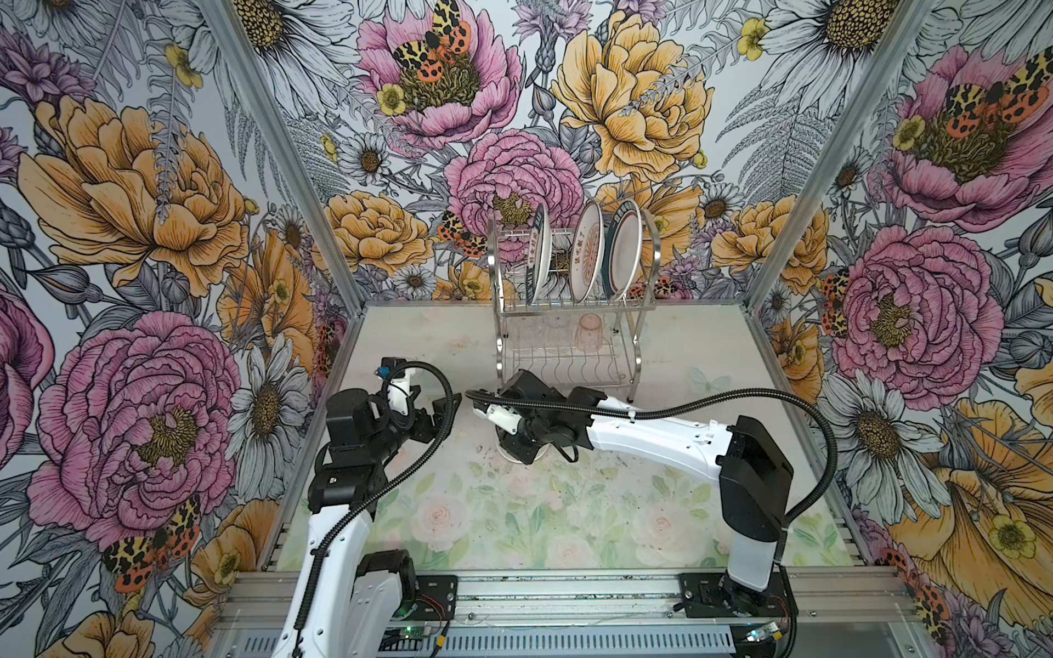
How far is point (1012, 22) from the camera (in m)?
0.600
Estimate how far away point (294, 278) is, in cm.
97.4
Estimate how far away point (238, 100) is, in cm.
79.8
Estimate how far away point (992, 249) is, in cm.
62.5
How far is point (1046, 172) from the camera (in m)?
0.558
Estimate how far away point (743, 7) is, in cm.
75.7
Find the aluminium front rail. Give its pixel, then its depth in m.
(870, 594), 0.768 m
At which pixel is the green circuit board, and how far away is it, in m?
(411, 632), 0.715 m
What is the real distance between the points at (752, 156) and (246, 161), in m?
1.076
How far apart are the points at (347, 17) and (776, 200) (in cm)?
101.0
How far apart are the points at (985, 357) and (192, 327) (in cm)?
124.8
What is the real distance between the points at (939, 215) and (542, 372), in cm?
80.0
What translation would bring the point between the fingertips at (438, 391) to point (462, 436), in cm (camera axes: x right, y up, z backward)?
0.9, -12.7, -19.3
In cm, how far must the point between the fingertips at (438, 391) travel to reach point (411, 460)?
24.4
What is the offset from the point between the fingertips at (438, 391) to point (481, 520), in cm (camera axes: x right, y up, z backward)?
7.1, -26.8, -6.8
